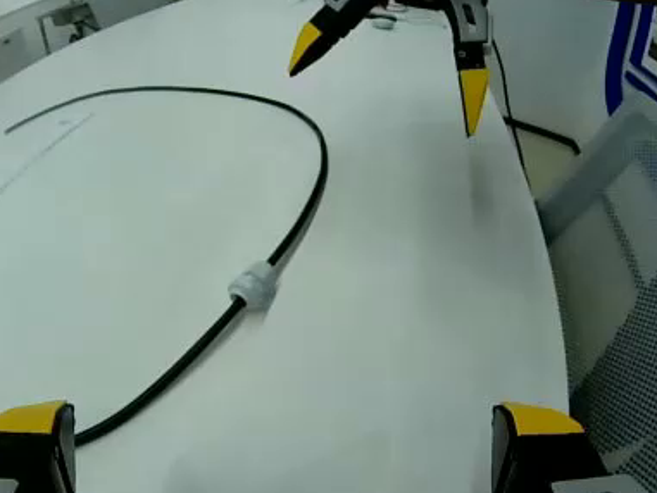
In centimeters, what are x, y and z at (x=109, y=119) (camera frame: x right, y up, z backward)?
(-31.2, 18.7, -43.6)

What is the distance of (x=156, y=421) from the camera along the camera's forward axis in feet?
0.579

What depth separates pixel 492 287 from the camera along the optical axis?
24.5 cm

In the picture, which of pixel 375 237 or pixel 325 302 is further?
pixel 375 237

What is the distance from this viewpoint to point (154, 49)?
68.0 cm

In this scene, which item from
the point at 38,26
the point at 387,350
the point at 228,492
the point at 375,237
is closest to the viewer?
the point at 228,492

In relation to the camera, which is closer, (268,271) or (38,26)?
(268,271)

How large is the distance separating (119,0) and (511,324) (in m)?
1.892

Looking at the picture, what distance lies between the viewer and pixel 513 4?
1.641 m

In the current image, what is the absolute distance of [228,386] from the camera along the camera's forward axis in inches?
7.67

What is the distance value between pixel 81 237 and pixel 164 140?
16.1 cm

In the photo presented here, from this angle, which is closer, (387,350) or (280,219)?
(387,350)

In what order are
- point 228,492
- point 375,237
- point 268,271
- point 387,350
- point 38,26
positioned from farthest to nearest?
point 38,26
point 375,237
point 268,271
point 387,350
point 228,492

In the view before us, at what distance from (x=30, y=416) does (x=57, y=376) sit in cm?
15.8

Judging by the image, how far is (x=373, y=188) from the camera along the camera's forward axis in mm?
316

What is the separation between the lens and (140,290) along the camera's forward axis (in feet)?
0.784

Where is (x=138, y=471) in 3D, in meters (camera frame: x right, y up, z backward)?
(-0.101, -0.127, -0.154)

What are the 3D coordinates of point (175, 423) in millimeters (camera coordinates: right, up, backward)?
(-85, -102, -177)

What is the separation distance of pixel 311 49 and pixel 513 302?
0.257 meters

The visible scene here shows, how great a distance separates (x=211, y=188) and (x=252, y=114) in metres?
0.146

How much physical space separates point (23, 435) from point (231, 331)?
0.528ft

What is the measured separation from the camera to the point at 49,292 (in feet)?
0.766

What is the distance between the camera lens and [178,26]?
2.725 feet
